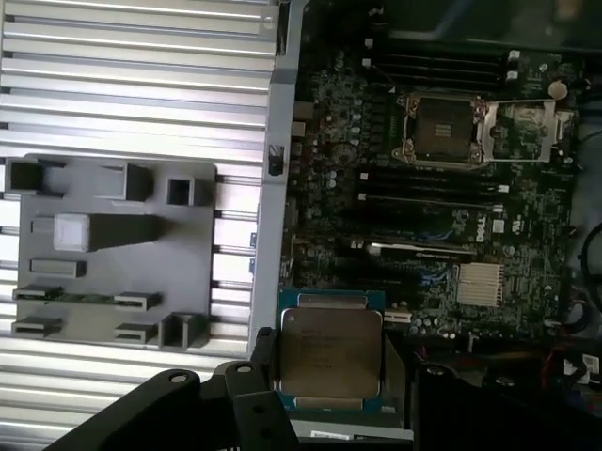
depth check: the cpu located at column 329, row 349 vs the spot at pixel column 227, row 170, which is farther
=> spot at pixel column 227, row 170
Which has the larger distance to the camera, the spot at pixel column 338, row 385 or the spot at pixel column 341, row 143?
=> spot at pixel column 341, row 143
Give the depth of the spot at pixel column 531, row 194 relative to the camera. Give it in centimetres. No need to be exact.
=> 39
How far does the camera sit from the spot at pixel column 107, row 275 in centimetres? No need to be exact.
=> 41
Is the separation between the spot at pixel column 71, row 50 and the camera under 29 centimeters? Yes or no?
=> no
